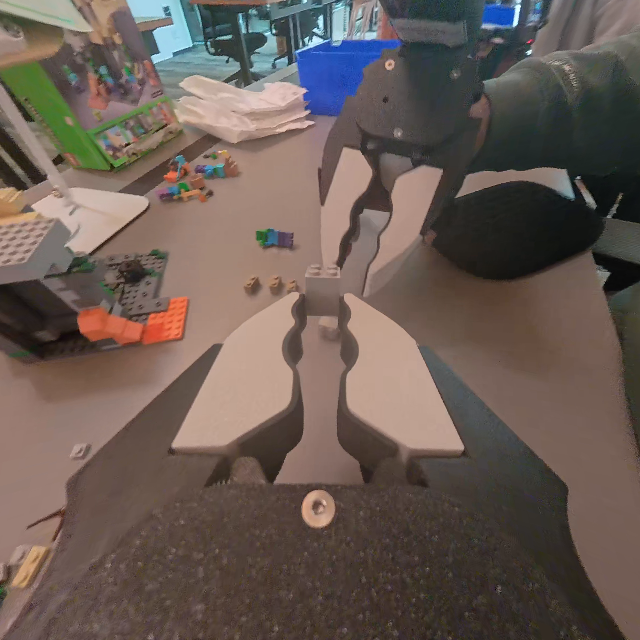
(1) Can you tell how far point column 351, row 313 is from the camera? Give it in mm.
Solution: Estimated at 111 mm.
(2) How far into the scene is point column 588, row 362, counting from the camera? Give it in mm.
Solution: Around 212 mm.
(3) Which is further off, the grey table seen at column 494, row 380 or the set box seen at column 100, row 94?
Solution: The set box.
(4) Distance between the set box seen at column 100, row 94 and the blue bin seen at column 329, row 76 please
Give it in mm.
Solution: I'd say 384 mm.
